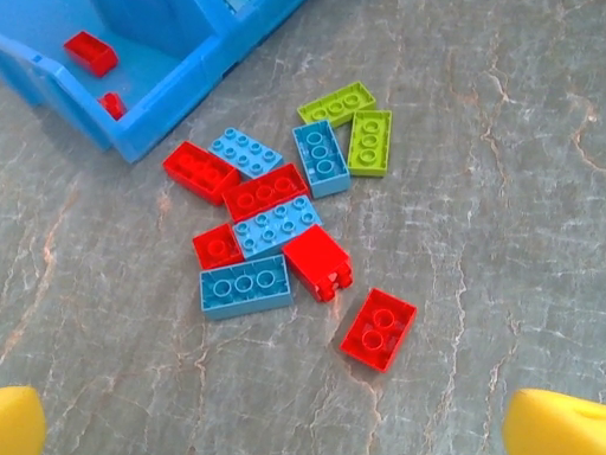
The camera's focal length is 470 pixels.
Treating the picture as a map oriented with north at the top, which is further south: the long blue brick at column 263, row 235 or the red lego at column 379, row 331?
the red lego
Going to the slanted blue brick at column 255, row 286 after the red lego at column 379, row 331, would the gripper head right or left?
left
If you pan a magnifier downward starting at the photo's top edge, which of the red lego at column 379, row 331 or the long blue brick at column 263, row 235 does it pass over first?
the long blue brick
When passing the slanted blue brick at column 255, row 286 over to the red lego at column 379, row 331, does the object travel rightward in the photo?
yes
